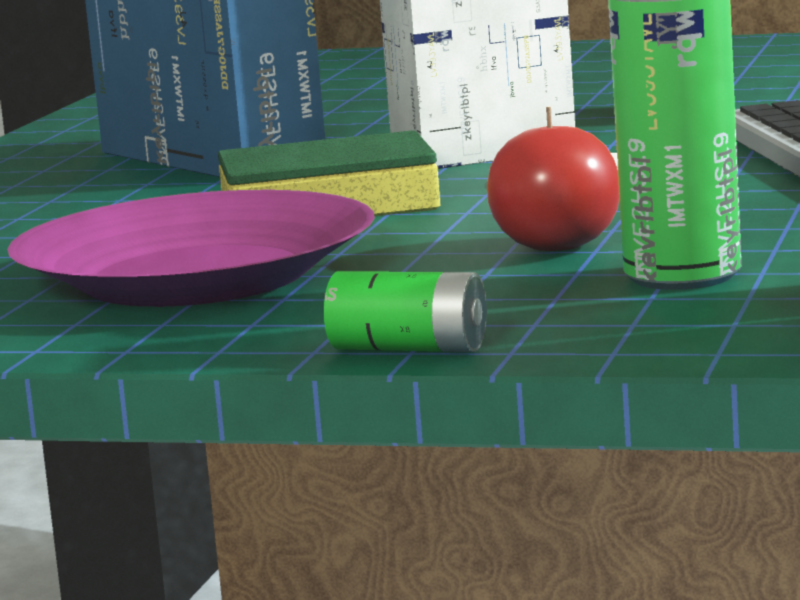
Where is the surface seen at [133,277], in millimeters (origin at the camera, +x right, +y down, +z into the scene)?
(-119, -10, 1066)

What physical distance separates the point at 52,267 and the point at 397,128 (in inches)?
12.47

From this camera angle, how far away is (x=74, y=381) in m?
1.004

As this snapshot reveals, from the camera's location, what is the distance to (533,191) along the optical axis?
1117mm

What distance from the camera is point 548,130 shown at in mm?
1134

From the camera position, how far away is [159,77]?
1417 millimetres

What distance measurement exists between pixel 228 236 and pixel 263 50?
19.1cm

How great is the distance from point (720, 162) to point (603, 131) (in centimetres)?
38.7

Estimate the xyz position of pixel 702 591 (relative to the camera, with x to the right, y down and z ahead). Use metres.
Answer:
(0.238, 0.229, 1.876)

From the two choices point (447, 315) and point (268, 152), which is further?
point (268, 152)

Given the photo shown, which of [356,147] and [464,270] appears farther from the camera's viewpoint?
[356,147]

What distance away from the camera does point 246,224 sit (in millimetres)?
1209

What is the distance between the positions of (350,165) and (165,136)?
21.7 centimetres

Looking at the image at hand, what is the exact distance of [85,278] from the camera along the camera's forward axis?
1.079 metres

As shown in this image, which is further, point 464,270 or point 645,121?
point 464,270

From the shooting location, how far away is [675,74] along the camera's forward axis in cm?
103.2

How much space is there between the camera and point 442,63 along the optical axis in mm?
1347
